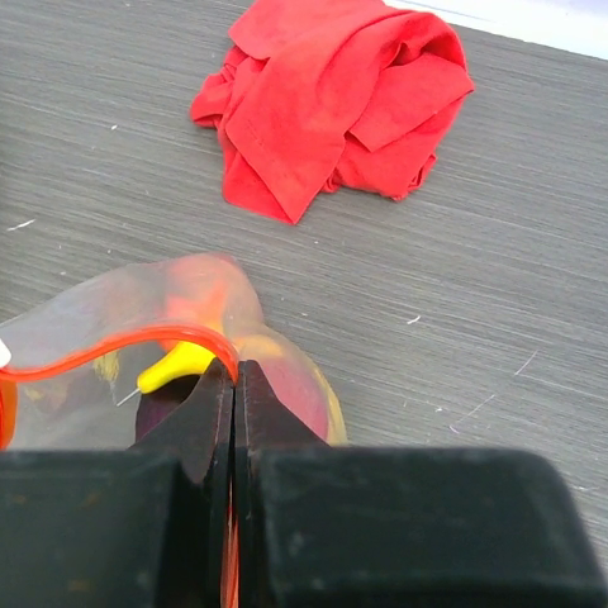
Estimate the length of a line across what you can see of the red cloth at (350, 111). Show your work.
Real span: about 21.6 cm
Edge pixels: (190, 111), (457, 111)
Span in pixels = 457 - 190 = 267 px
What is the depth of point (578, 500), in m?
0.359
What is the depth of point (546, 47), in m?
0.474
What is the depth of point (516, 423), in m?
0.376
